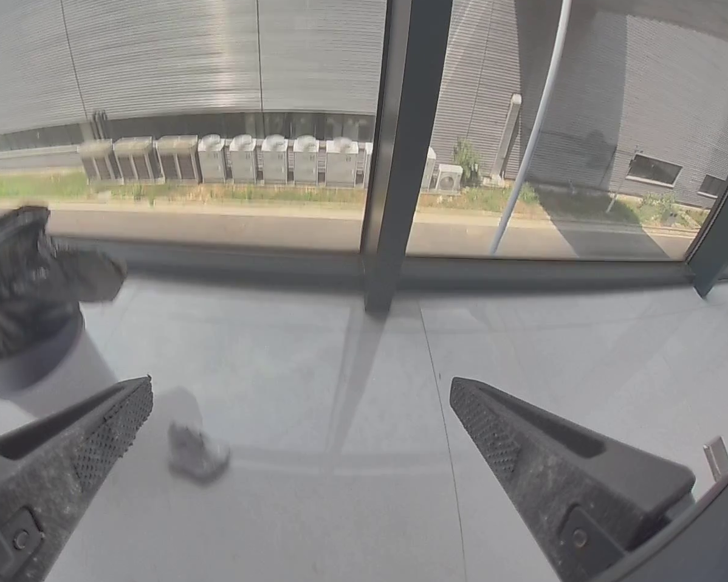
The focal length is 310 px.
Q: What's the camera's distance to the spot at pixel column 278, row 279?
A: Roughly 0.813 meters
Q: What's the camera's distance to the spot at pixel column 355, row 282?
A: Roughly 0.834 meters
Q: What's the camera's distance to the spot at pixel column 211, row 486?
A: Roughly 0.482 meters
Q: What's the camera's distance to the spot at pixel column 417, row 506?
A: Roughly 0.520 meters
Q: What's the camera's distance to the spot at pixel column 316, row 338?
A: Roughly 0.729 meters
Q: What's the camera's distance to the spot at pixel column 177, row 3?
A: Roughly 0.369 meters
